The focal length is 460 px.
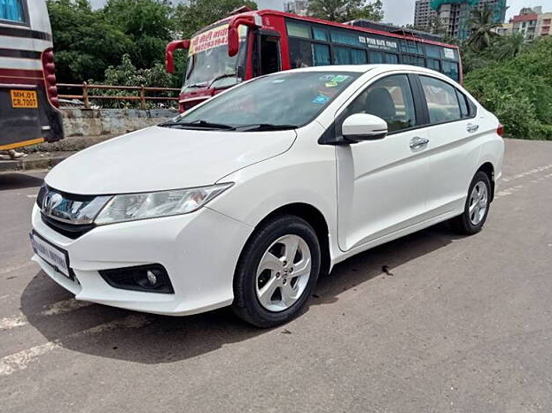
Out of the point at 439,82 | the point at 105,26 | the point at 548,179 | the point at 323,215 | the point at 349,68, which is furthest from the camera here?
the point at 105,26

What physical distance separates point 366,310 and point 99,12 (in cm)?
3193

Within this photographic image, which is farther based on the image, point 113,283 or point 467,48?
point 467,48

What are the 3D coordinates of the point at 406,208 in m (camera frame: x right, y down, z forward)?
(1.05, 0.01, 3.70)

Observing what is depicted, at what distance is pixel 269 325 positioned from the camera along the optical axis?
2804mm

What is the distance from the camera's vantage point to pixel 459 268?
389cm

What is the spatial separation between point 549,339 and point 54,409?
2.75 meters

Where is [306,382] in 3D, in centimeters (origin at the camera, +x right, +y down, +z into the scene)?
(15, 89, 231)

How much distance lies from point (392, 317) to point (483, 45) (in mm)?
58701

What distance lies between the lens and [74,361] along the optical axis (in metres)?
2.45

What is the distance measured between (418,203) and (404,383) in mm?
1850

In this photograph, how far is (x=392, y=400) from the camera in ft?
7.21

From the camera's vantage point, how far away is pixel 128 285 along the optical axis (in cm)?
249

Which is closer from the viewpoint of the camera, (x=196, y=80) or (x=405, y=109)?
(x=405, y=109)

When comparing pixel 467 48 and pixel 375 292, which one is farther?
pixel 467 48

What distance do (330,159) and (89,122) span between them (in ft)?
35.1

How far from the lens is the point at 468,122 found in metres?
4.47

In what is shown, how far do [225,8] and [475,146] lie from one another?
39183mm

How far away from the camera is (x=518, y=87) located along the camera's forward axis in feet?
68.6

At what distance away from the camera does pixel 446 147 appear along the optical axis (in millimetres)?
4076

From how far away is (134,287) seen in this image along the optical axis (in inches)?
97.4

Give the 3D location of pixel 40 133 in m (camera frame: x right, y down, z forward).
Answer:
(-3.78, -1.18, 7.34)

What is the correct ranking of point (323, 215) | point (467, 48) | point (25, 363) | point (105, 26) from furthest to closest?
point (467, 48), point (105, 26), point (323, 215), point (25, 363)
